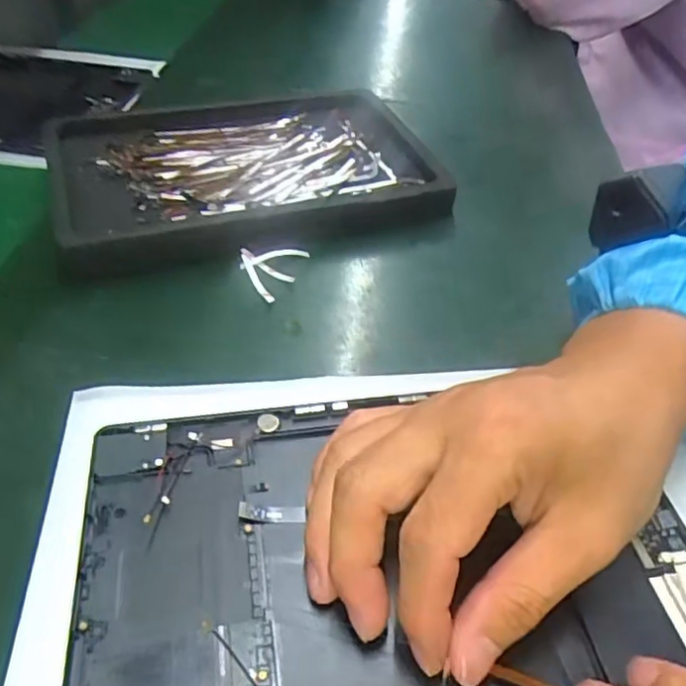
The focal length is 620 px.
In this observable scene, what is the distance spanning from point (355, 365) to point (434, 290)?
0.278ft

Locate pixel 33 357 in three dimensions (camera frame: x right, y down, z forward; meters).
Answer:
(-0.153, 0.007, 0.306)

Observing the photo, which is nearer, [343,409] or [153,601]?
[153,601]

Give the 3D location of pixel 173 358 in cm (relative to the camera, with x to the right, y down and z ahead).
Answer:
(-8.4, 0.8, 30.7)

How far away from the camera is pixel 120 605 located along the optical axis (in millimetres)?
222

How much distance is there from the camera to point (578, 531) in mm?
203

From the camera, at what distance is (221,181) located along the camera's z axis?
394 millimetres

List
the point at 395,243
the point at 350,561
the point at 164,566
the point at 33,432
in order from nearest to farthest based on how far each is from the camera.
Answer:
the point at 350,561
the point at 164,566
the point at 33,432
the point at 395,243

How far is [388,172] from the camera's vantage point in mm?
422

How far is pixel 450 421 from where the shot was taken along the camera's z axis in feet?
0.693

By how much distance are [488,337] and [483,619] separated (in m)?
0.175

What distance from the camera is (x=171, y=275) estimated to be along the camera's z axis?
1.140ft

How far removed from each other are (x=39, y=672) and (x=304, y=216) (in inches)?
10.16

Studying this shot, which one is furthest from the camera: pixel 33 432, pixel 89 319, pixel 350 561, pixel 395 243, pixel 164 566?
pixel 395 243

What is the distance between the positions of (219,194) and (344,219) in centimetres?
8.0

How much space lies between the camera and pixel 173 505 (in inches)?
9.83

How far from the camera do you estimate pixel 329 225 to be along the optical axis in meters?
0.376

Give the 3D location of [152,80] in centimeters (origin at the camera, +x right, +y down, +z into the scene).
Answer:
(-16.4, -22.5, 52.9)

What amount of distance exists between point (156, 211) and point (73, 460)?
166 mm

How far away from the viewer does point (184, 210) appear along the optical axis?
0.370 metres

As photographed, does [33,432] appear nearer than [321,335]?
Yes

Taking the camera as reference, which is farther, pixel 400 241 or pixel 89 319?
pixel 400 241

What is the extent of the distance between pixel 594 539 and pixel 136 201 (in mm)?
307
